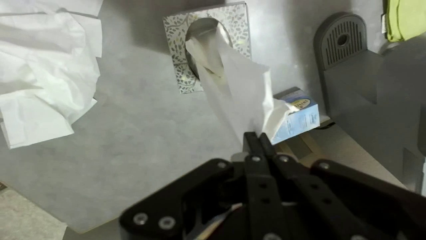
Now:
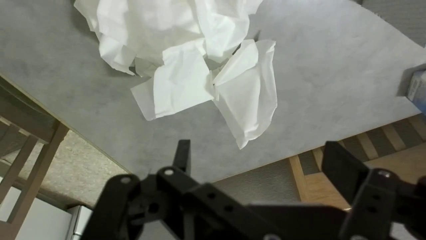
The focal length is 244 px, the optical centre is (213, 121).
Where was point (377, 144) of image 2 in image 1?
hidden
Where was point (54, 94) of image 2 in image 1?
out of view
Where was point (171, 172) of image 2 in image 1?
on the gripper
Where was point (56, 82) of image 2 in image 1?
out of view
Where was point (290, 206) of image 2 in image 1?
on the gripper
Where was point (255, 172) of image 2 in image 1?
hidden
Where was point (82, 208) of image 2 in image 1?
out of view
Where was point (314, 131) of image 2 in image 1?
[197, 157]
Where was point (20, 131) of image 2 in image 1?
out of view
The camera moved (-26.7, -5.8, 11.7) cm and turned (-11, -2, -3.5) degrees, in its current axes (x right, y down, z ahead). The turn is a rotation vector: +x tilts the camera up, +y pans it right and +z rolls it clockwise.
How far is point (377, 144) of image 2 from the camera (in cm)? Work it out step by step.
In image 1: hidden, so can't triangulate
Depth ≈ 62.5 cm
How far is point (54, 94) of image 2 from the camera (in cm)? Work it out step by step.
In image 1: out of view, so can't triangulate
Depth ≈ 44.9 cm
